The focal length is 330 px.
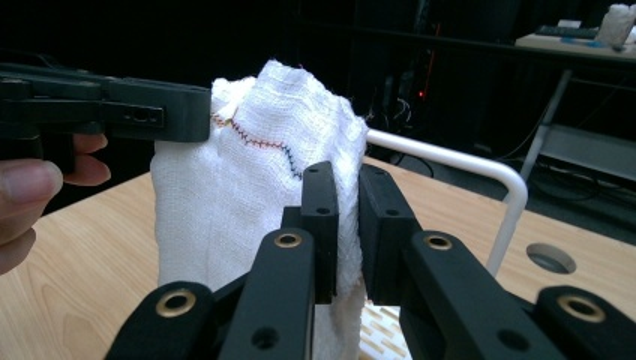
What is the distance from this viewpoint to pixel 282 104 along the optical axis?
0.445ft

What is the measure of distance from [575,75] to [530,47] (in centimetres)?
46.1

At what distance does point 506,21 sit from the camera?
127.8cm

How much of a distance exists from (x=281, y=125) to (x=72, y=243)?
15.71 inches

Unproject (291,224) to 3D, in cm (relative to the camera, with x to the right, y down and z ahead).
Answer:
(-0.6, 1.1, 8.2)

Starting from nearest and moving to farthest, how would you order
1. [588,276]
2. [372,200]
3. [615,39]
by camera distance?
[372,200] → [588,276] → [615,39]

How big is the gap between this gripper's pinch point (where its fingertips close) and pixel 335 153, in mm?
17

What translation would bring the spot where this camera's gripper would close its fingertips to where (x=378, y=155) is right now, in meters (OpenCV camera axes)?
(0.318, -0.136, 1.627)

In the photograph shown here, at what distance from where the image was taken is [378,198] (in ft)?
0.279

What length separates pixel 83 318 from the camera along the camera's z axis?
307 millimetres

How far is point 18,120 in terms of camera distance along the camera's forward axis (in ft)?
0.369

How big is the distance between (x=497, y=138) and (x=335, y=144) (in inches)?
81.61

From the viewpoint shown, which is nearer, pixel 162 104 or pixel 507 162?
pixel 162 104

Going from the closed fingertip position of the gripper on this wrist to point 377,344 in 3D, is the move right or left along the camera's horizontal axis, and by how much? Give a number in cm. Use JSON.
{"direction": "right", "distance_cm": 3.9}

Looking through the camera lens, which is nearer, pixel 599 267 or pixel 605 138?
pixel 599 267

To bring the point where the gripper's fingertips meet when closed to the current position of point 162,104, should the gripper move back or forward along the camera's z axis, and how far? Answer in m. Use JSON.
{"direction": "forward", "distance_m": 0.025}

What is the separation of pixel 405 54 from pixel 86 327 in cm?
188.7

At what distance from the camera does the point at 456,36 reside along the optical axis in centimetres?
166.2

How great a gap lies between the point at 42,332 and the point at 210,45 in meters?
1.097

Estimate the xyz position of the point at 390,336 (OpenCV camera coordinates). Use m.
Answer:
(0.059, 0.127, 0.263)

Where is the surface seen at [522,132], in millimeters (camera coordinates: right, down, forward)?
(1129, -258, 1781)

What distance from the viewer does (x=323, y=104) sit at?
133 mm

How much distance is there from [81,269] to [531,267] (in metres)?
0.503

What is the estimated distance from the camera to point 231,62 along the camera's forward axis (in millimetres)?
1278

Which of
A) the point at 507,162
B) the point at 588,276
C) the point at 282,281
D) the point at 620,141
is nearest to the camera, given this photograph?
the point at 282,281

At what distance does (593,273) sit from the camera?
35.6cm
